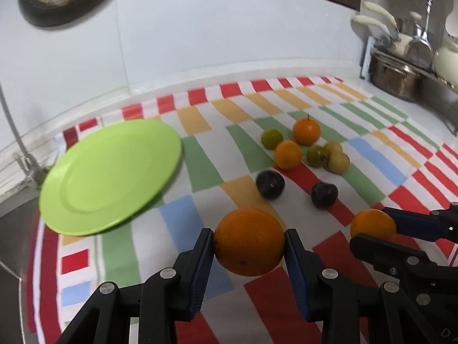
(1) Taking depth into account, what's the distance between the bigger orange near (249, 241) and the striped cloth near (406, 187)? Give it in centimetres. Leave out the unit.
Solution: 25.2
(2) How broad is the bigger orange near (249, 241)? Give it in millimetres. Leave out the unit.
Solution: 39
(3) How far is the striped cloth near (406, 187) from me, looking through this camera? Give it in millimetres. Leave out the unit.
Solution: 233
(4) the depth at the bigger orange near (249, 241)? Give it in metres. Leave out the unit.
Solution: 0.106
